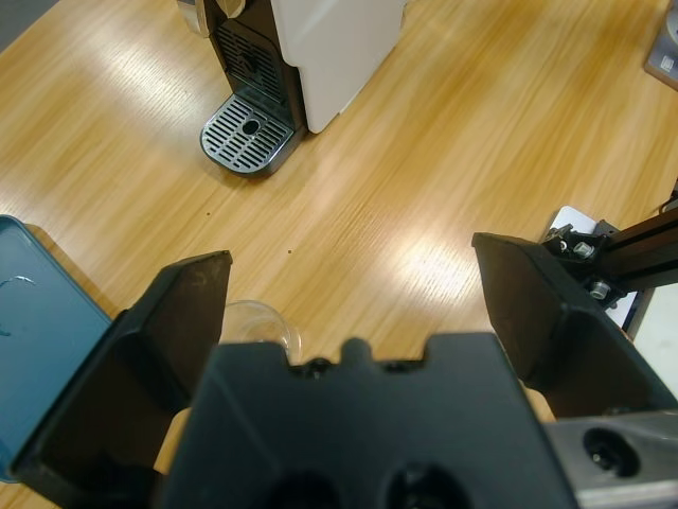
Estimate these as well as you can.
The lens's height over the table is 32 cm.
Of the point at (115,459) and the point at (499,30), the point at (499,30) is lower.
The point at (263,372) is 26 cm above the table.
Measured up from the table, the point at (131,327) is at 24 cm.
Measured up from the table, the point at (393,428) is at 27 cm.
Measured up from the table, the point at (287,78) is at 9 cm.
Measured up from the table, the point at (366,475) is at 27 cm.
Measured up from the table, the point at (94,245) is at 0 cm.
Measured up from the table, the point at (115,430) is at 25 cm.
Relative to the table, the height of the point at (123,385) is 24 cm.
